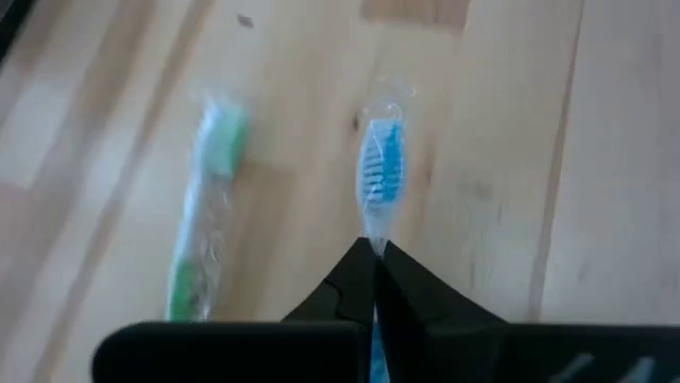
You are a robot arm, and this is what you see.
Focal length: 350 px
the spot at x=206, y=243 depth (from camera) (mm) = 136
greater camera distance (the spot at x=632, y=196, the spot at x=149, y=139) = spot at x=149, y=139
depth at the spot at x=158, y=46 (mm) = 167
